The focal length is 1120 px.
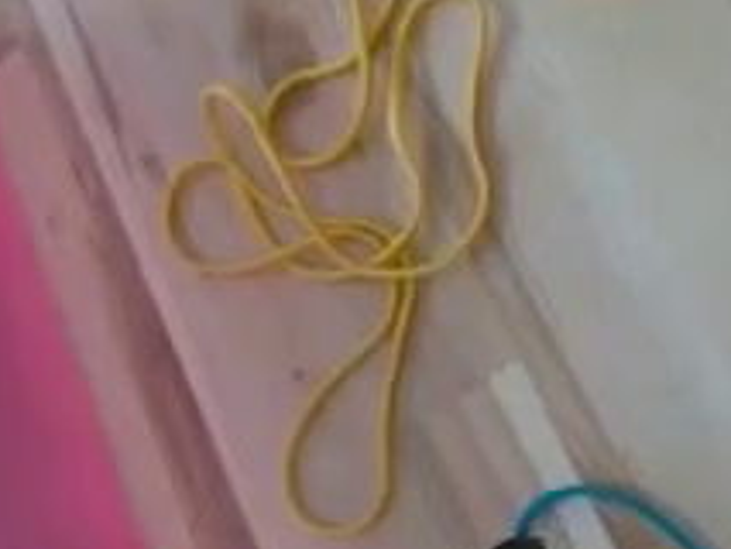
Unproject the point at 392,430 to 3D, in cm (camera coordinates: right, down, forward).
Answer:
(0.8, 4.1, 29.2)

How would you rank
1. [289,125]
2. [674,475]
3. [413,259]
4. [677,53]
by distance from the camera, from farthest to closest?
[289,125] > [413,259] > [677,53] > [674,475]

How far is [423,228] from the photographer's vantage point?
299 mm

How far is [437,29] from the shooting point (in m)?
0.308

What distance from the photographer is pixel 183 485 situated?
31.9 cm

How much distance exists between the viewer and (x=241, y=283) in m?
0.322

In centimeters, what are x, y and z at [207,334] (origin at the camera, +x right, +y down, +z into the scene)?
(-4.2, 1.7, 32.4)

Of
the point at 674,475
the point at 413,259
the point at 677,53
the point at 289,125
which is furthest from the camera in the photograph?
the point at 289,125

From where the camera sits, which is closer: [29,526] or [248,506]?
[29,526]

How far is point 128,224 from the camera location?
1.131ft

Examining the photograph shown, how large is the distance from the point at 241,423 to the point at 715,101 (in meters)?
0.152

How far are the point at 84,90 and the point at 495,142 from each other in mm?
136

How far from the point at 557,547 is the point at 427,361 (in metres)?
0.059

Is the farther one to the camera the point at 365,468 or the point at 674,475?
the point at 365,468

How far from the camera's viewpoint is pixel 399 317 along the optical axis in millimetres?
296

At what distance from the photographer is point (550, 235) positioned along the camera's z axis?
281 millimetres

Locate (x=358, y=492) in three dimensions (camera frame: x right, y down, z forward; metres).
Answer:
(-0.001, 0.057, 0.293)

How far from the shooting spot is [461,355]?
287 mm

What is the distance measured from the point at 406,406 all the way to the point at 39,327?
115mm

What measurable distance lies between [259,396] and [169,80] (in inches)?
3.89

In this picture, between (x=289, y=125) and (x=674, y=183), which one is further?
(x=289, y=125)

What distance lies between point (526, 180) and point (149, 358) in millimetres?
121

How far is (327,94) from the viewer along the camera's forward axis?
32.2 cm
